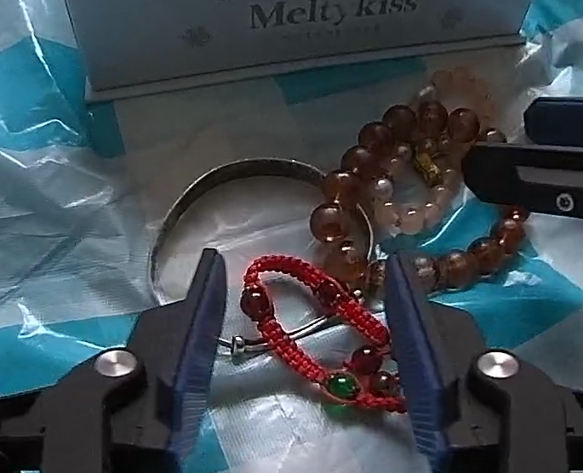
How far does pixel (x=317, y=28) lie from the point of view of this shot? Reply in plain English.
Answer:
I'd estimate 16.9cm.
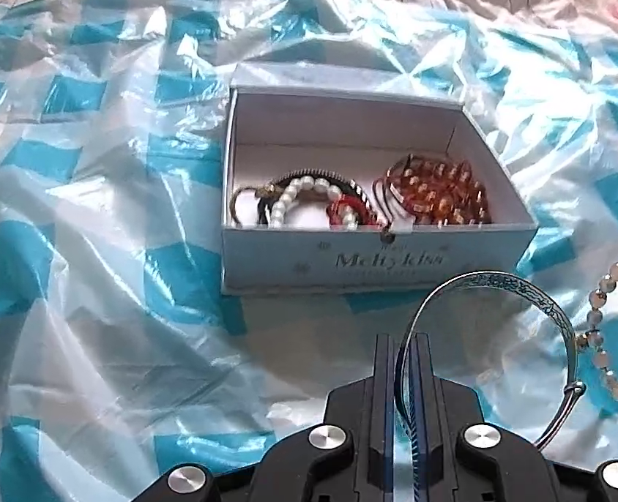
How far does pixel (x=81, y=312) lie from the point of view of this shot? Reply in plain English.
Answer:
I'd estimate 20.0cm.
